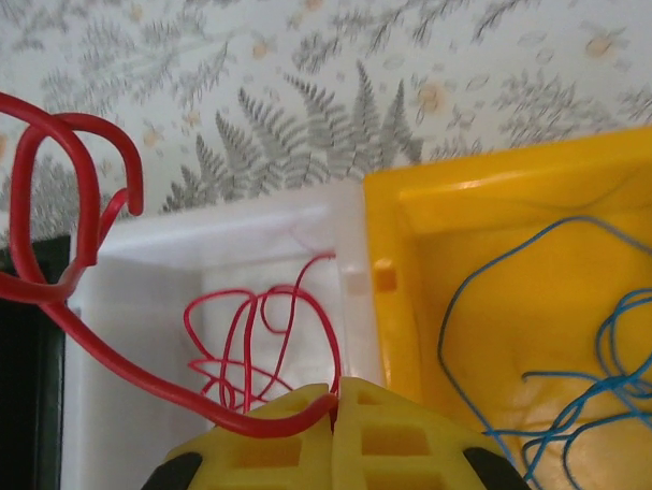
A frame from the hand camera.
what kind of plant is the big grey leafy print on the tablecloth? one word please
fern

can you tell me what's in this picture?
a yellow gripper holds a red cord above a white bin with more red cord in it, next to a yellow bin with blue cord, all on a surface with a fern and flower pattern.

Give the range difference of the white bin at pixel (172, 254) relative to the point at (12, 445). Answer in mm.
-63

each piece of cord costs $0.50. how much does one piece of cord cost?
one piece of cord costs $0.50.

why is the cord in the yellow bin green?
the cord in the yellow bin is actually blue, not green.

